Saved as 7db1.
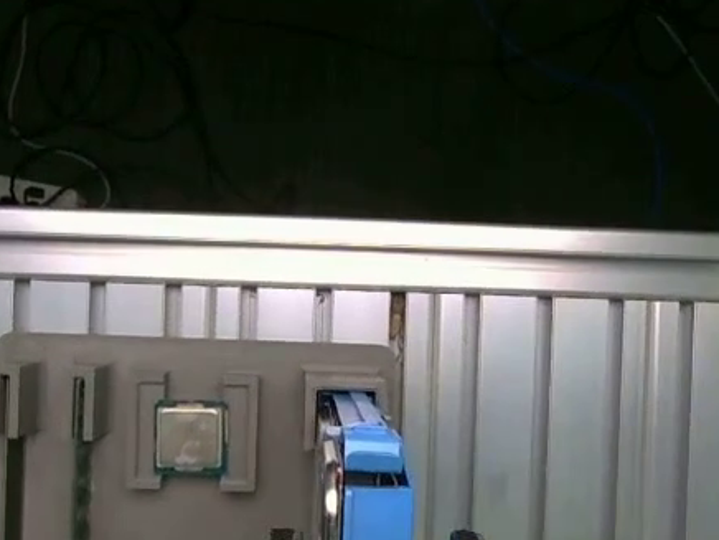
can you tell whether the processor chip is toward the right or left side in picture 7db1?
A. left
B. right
A.
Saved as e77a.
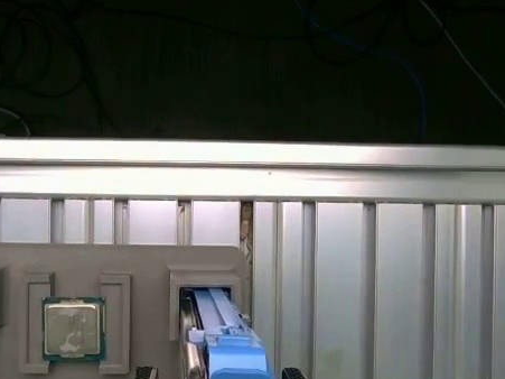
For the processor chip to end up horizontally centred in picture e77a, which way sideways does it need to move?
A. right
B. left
A.
